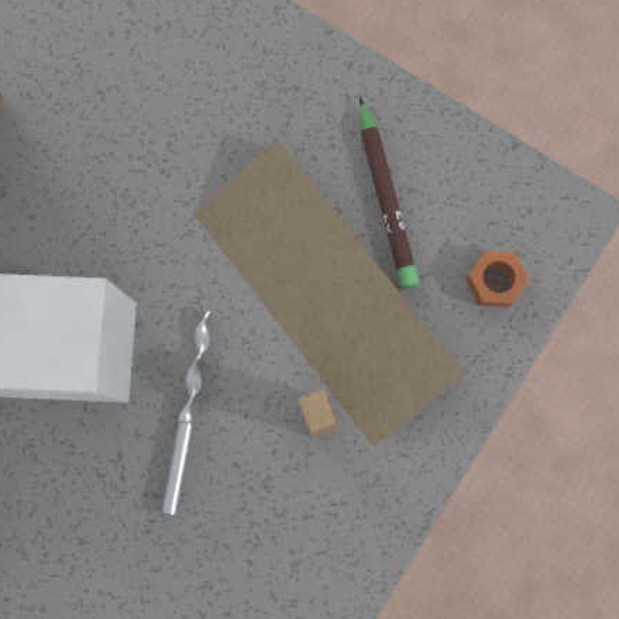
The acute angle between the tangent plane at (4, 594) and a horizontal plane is 0 deg.
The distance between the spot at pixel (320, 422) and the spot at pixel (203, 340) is 88 mm.
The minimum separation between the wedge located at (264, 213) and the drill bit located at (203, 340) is 24 mm.
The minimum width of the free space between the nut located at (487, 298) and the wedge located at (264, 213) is 31 mm.
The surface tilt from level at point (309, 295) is 20 deg.
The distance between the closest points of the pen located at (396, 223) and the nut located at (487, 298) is 24 mm.
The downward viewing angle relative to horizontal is 80 deg.
